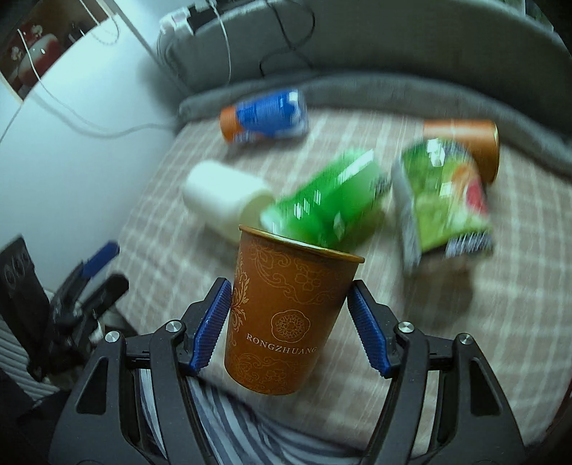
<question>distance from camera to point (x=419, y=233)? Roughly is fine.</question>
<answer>14 centimeters</answer>
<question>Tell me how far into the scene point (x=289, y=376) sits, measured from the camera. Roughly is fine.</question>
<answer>10 centimeters</answer>
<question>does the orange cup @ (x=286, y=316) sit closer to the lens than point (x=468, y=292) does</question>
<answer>Yes</answer>
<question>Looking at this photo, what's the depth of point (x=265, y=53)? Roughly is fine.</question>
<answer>30 centimeters</answer>
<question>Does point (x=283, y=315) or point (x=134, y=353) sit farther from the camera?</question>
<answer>Point (x=283, y=315)</answer>
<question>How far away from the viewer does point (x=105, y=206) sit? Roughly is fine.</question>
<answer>40 centimeters</answer>
